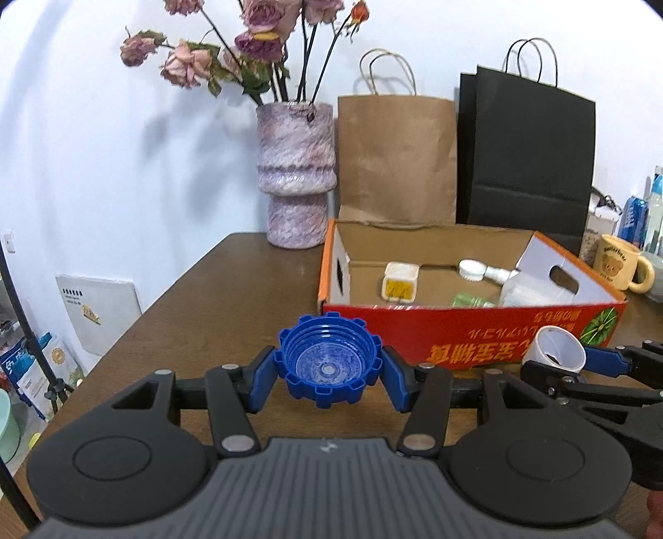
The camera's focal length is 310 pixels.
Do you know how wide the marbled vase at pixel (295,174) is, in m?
0.128
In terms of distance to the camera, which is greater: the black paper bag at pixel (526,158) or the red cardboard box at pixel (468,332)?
black paper bag
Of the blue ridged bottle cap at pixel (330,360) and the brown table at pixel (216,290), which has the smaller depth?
blue ridged bottle cap
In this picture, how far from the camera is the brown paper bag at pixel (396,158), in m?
0.493
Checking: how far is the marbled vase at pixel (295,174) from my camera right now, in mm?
462
